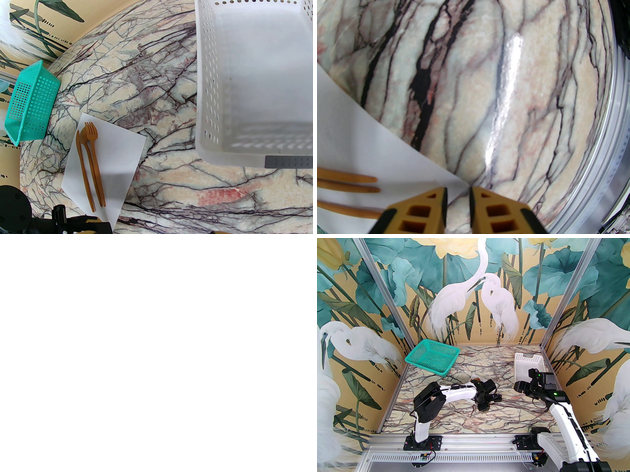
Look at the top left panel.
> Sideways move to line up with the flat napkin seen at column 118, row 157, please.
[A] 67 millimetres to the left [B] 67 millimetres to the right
[A]
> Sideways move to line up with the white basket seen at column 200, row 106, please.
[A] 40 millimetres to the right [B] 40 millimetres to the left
[A]
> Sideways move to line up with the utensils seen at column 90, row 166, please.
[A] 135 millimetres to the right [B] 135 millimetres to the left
[B]
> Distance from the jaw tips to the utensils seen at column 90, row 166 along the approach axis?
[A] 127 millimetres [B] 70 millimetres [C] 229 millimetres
[C]
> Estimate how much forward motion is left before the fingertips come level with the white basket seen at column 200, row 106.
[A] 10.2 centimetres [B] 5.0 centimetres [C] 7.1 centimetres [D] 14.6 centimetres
[A]
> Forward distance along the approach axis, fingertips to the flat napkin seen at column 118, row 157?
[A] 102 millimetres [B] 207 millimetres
[B]
